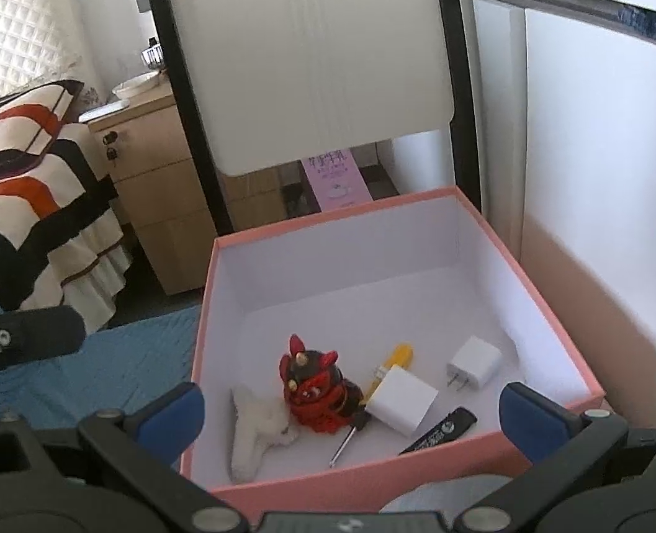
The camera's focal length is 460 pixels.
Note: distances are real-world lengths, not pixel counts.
The direct distance between pixel (498,5) and pixel (429,124) works out to 17.2 centimeters.
As for pixel (474,97) and pixel (498,5), the farther away is pixel (474,97).
Looking at pixel (429,124) and pixel (564,139), what sits nearer the lens is pixel (564,139).
Pixel (493,40) appears at a camera distance of 41.9 centimeters.
